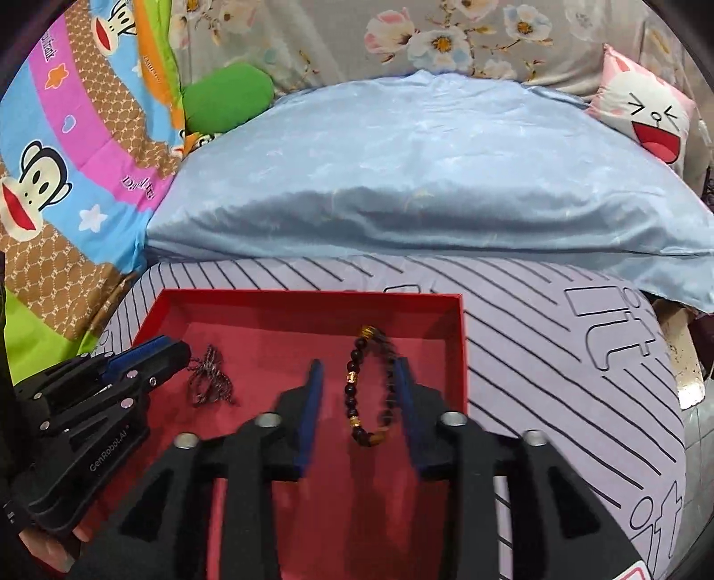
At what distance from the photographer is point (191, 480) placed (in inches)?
1.97

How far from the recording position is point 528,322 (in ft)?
0.581

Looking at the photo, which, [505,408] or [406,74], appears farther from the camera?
[406,74]

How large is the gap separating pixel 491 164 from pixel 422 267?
177mm

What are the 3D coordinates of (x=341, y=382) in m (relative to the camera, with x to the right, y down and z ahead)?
(-0.012, 0.054, 0.178)

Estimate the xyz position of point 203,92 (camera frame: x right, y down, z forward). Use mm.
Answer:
(-523, -703, 621)

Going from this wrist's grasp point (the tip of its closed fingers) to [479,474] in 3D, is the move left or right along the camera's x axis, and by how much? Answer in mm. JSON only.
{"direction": "right", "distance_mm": 28}

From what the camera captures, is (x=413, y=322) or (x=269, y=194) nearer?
(x=413, y=322)

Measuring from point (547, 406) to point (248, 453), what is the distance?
0.169m

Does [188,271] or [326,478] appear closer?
[326,478]

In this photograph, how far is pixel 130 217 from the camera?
14.37 inches

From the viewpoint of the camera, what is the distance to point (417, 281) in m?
0.219

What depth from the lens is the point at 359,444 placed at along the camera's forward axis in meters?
0.148

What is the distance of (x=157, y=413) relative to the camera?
17.8 cm

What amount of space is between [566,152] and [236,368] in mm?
516

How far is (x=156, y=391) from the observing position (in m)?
0.192

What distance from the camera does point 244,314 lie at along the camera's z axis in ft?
0.671

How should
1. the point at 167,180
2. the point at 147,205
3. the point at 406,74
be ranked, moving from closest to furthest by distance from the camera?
the point at 147,205, the point at 167,180, the point at 406,74

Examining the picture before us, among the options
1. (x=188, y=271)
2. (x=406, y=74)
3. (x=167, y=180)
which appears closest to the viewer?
(x=188, y=271)

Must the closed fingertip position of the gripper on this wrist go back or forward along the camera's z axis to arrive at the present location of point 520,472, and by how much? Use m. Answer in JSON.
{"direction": "back", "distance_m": 0.072}

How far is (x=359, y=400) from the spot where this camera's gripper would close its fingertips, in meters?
0.047

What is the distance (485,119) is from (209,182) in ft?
1.675

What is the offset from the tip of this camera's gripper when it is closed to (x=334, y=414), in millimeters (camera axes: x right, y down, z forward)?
(-17, 36, 35)

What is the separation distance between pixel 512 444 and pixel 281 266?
0.248 m

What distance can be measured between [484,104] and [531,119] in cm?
12.9

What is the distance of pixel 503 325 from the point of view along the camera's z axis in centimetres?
18.0

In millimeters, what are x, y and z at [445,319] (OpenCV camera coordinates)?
(54, 12, 166)
